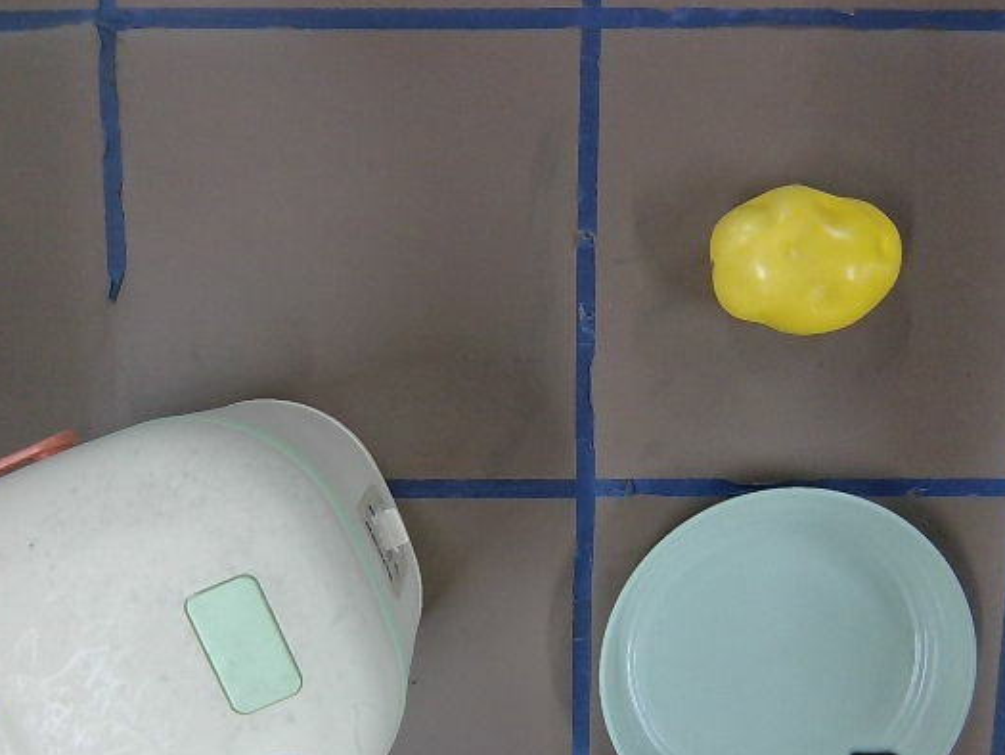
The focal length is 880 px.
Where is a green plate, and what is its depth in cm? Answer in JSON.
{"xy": [789, 635], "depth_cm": 49.1}
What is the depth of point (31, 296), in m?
0.466
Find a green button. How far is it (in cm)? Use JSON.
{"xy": [230, 616], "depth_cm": 29.7}
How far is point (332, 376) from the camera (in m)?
0.474
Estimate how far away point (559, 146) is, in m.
0.459
